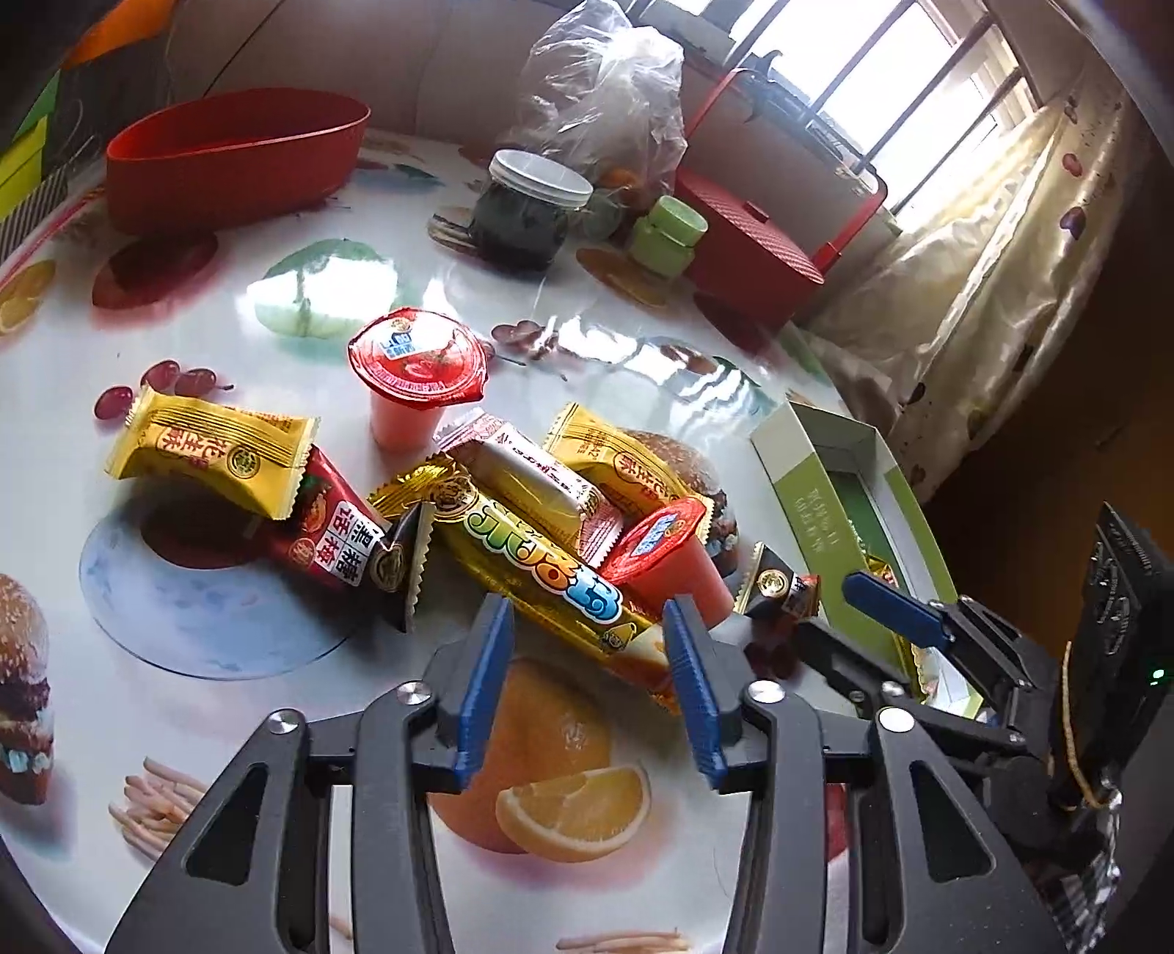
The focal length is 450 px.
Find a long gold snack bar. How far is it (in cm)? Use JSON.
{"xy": [495, 544], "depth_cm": 13.4}
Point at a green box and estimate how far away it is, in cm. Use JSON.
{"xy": [866, 494], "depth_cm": 32.2}
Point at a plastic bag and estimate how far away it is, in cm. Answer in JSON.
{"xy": [629, 120], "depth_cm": 27.8}
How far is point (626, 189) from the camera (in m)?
0.323
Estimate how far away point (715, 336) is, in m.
0.338
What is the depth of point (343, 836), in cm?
8.6
